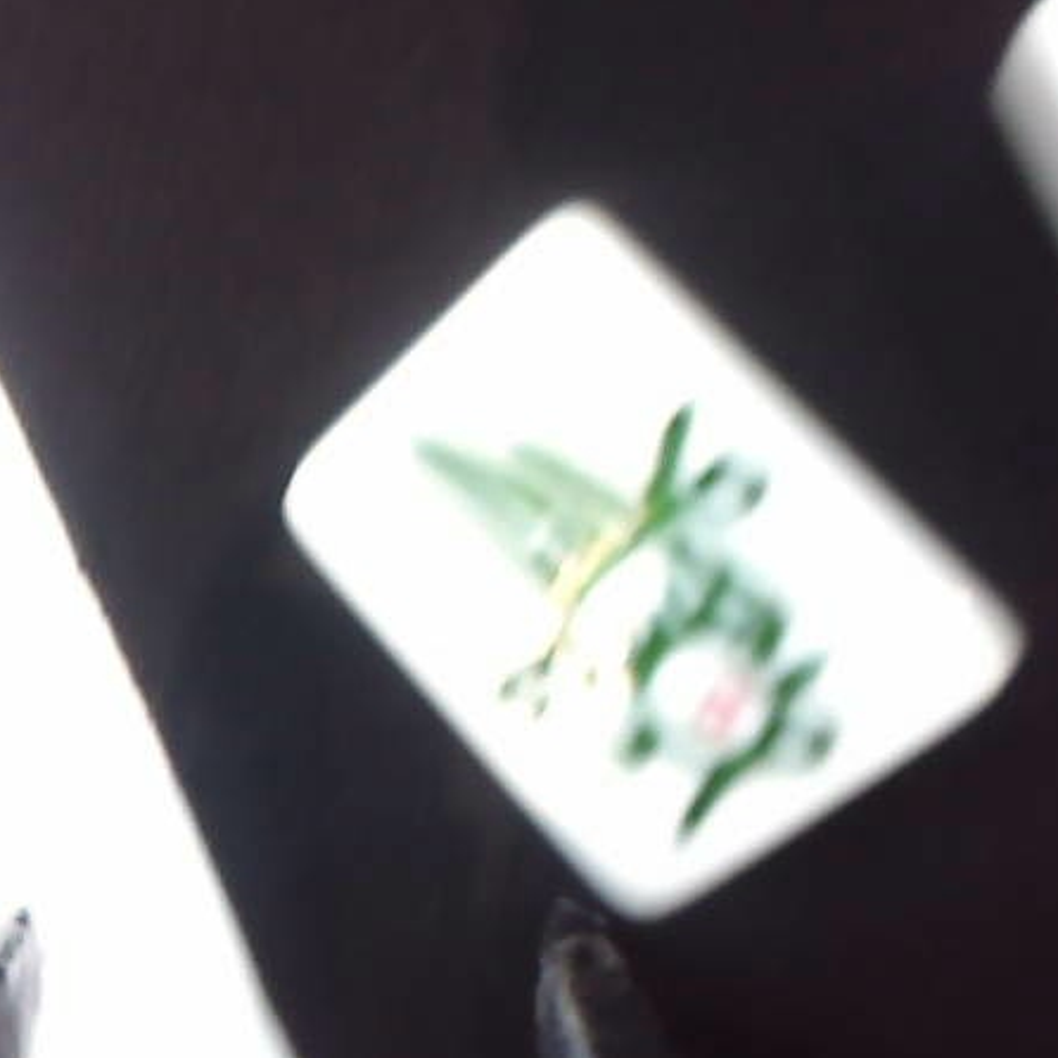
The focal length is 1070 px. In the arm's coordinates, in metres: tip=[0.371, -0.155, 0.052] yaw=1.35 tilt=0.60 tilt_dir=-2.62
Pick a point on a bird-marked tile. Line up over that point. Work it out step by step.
Bird-marked tile: at (651, 561)
Spot straight below the gripper: (364, 891)
Gap right in the picture ≈ 0.031 m
Gap up in the picture ≈ 0.038 m
Picture right, in the arm's axes = (cos(yaw), sin(yaw)) = (cos(1.35), sin(1.35)) = (0.219, 0.976)
Picture up, in the arm's axes = (-sin(yaw), cos(yaw)) = (-0.976, 0.219)
Move = gap right * picture right + gap up * picture up = 0.031 * (0.219, 0.976) + 0.038 * (-0.976, 0.219) = (-0.030, 0.039) m
Goal = tip + move = (0.371, -0.155) + (-0.030, 0.039) = (0.341, -0.116) m
Distance to move = sqrt((-0.030)^2 + 0.039^2) = 0.049 m
Lined up before the move (within 0.02 m)? 0.049 >= 0.02, so no
